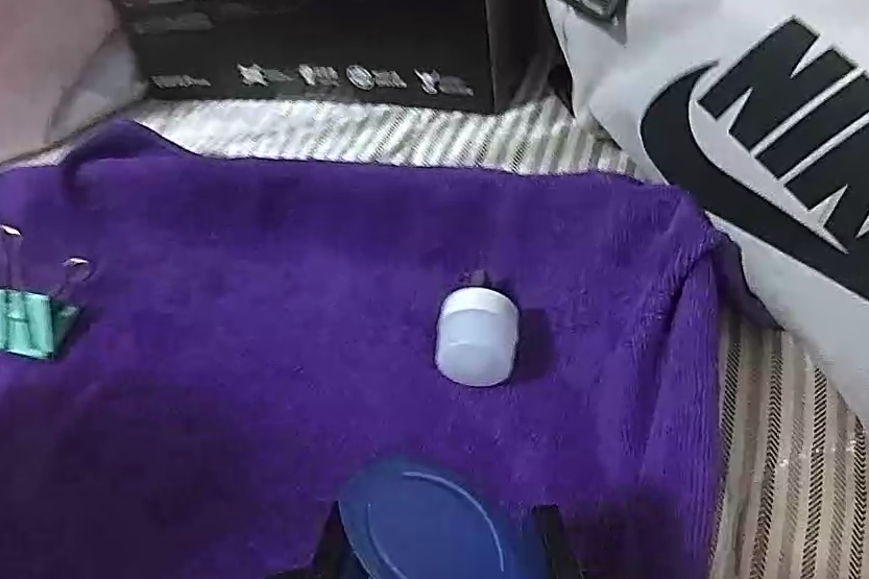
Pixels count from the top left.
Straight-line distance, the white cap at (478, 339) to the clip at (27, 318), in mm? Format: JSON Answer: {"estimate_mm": 184}
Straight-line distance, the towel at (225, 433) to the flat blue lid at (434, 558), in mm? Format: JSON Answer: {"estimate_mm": 125}
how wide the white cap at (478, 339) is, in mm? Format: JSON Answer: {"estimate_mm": 24}
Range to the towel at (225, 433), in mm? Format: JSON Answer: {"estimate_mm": 197}
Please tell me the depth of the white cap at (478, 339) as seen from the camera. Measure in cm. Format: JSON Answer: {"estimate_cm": 18.2}
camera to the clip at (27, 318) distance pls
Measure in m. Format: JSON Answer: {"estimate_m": 0.221}
